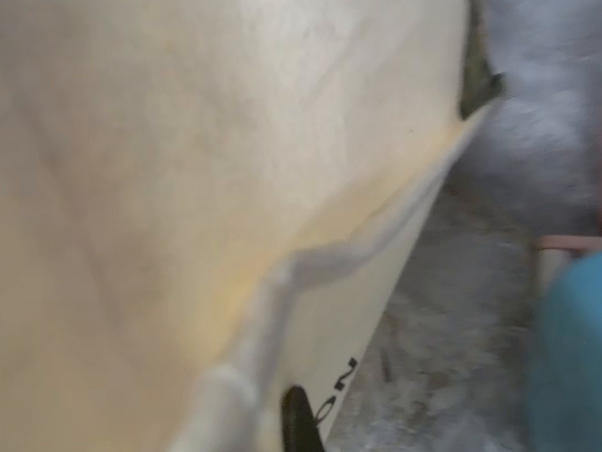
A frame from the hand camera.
What's the z-distance of the spot at pixel x=435, y=314 from the camera (inches)?
about 7.1 inches
Report the depth value at the spot at pixel x=546, y=64. In inches, please.
about 7.6 inches
What depth does the camera see the spot at pixel x=467, y=169 at (inches)?
about 7.5 inches
what is distance between the spot at pixel x=467, y=169 and the spot at pixel x=481, y=50
In inches, please.
about 2.5 inches
The spot at pixel x=546, y=64 to the spot at pixel x=495, y=176, how far (inches)?
about 2.5 inches
